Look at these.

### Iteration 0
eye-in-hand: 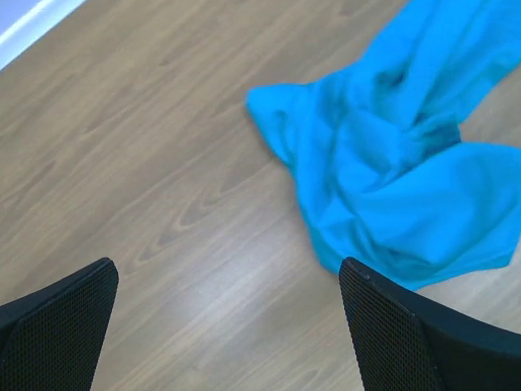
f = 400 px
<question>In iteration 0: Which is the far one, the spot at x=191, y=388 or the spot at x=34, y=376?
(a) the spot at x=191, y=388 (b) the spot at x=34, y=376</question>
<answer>(a)</answer>

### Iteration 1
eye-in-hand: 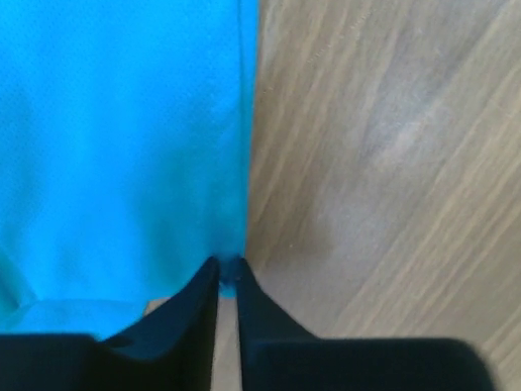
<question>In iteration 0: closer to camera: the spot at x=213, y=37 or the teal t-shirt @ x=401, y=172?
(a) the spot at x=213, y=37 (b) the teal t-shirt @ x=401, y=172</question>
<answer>(b)</answer>

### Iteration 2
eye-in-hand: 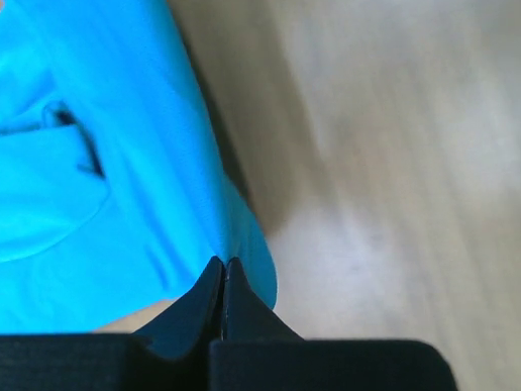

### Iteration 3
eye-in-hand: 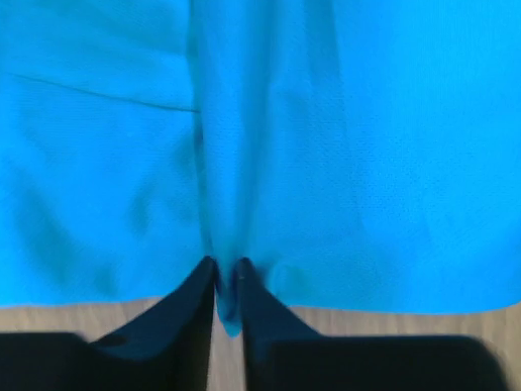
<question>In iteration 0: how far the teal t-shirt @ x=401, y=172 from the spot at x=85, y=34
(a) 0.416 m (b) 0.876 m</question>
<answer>(a)</answer>
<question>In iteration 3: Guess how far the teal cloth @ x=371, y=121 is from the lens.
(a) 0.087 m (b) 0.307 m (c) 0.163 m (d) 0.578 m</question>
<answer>(c)</answer>
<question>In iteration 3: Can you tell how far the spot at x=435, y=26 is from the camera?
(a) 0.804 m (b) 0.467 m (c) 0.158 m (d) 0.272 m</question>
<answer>(c)</answer>
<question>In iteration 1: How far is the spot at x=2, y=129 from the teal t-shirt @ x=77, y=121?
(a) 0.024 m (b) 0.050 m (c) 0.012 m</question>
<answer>(a)</answer>
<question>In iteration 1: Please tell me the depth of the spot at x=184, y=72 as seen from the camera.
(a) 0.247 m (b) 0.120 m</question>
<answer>(b)</answer>
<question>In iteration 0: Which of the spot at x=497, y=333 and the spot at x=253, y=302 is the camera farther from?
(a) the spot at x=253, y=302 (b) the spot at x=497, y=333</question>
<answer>(a)</answer>
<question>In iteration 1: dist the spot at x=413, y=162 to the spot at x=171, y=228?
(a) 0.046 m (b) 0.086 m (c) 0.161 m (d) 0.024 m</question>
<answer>(b)</answer>
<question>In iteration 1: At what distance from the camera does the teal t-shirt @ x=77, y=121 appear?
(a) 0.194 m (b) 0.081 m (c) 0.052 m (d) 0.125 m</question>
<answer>(d)</answer>
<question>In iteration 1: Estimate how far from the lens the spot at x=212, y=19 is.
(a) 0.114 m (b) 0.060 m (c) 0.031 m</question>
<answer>(a)</answer>
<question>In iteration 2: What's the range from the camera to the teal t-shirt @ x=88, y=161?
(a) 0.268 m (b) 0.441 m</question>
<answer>(a)</answer>
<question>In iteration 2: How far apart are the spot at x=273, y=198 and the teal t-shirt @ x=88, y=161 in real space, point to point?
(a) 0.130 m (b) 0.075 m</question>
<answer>(a)</answer>
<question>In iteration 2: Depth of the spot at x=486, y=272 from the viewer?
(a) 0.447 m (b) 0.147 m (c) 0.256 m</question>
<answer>(c)</answer>
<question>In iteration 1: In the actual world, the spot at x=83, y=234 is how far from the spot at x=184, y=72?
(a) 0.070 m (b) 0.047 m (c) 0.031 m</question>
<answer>(a)</answer>
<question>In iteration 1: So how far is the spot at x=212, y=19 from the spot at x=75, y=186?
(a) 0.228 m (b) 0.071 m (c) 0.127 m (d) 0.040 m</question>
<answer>(b)</answer>
